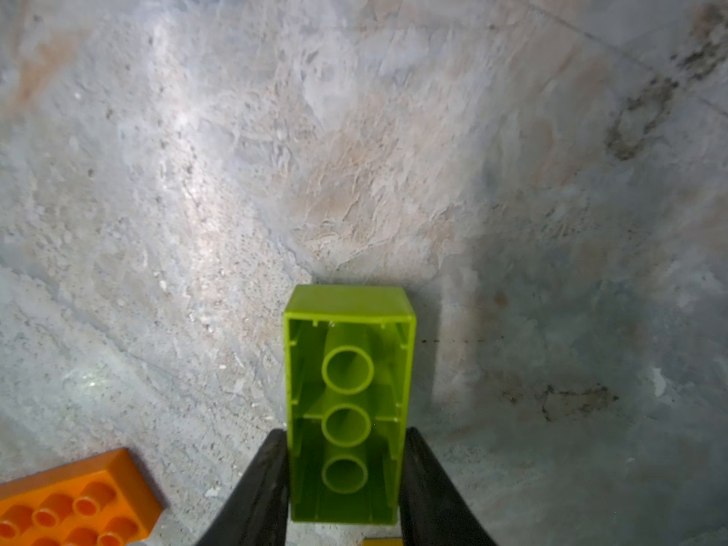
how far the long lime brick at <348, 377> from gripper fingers Roughly 24mm.
